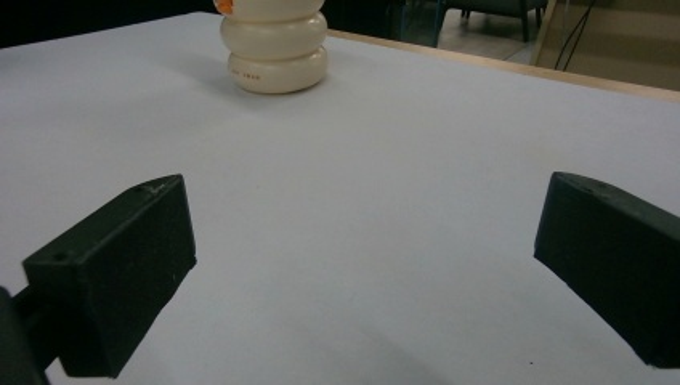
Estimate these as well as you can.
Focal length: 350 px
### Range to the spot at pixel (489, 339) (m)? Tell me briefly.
Close to 0.140 m.

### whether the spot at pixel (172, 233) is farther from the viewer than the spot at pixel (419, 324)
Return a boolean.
false

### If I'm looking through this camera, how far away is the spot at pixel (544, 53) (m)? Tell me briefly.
Somewhere near 1.329 m.

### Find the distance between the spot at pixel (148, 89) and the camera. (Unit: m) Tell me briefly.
Its depth is about 0.362 m.

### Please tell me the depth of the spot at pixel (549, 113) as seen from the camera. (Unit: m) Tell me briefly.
I'd say 0.299 m.

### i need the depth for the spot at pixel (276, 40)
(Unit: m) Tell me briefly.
I'd estimate 0.306 m.

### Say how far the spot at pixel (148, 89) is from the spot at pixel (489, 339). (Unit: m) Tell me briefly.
Around 0.382 m, point to point.

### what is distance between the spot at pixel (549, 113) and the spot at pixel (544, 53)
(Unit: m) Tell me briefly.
About 1.286 m apart.

